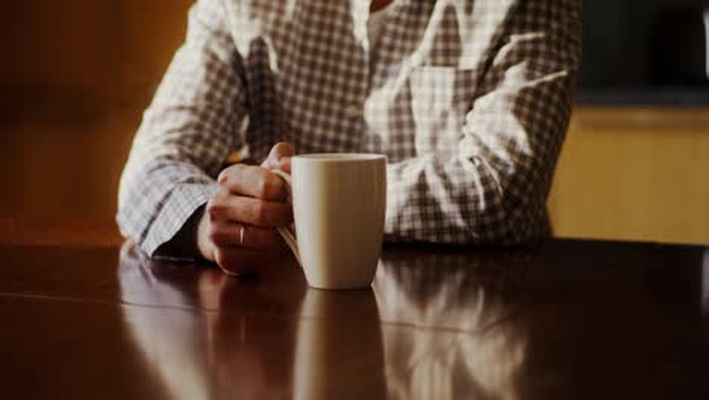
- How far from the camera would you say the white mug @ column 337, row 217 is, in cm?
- Roughly 145.5 cm from the viewpoint.
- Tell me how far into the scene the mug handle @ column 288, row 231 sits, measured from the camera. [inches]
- The camera is 60.6 in from the mug handle @ column 288, row 231.
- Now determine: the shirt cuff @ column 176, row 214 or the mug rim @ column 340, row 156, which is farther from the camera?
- The shirt cuff.
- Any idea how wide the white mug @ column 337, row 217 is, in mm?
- It measures about 88 mm.
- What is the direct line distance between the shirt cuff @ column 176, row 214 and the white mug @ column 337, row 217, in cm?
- roughly 31.6 cm
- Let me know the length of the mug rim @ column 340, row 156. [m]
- It comes to about 0.079 m.
